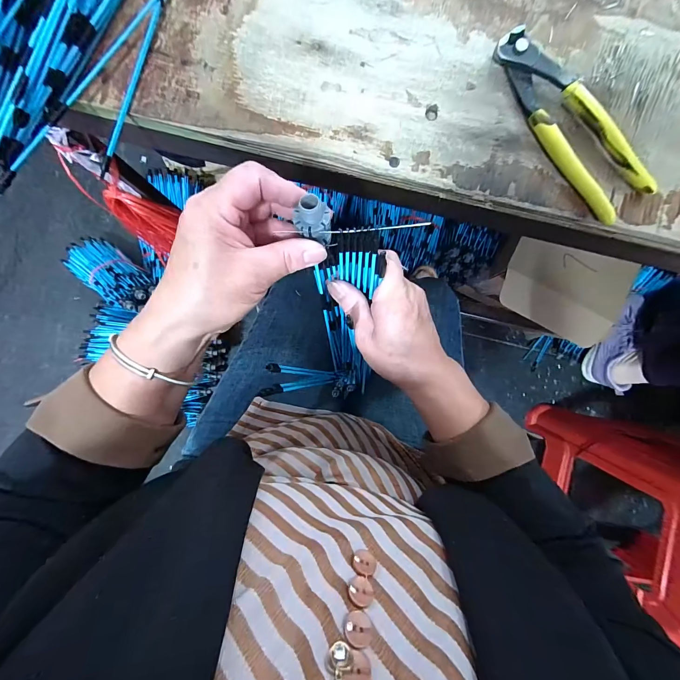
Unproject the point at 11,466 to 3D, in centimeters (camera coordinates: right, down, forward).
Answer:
(-21.0, 8.1, 20.6)

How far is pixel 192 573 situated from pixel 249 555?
2.6 centimetres

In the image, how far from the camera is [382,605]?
147 mm

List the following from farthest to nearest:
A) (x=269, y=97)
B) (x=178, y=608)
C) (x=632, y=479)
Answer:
(x=632, y=479) → (x=269, y=97) → (x=178, y=608)

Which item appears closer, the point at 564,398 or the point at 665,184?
the point at 665,184

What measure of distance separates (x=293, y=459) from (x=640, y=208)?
0.36 meters

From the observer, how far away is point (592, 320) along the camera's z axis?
2.334 ft

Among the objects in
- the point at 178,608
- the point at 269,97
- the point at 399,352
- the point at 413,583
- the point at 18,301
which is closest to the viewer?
the point at 178,608

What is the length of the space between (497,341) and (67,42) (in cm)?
106.9

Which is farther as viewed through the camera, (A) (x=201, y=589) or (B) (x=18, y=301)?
(B) (x=18, y=301)

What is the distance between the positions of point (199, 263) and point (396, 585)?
195 mm

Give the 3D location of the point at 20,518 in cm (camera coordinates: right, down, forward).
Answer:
(-17.7, 9.9, 17.8)

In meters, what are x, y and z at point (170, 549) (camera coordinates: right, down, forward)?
(-0.077, 0.095, 0.146)

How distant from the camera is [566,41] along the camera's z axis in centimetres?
26.7

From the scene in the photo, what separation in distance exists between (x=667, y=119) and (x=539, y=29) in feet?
0.43

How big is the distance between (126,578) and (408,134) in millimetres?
329

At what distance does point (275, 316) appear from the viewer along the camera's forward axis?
16.12 inches

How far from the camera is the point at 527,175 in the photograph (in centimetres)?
26.0

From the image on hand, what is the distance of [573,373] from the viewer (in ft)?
3.48

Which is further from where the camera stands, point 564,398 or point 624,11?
point 564,398

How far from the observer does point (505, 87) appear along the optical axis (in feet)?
0.86

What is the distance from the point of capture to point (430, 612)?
0.483 feet

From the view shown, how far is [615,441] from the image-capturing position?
749 mm
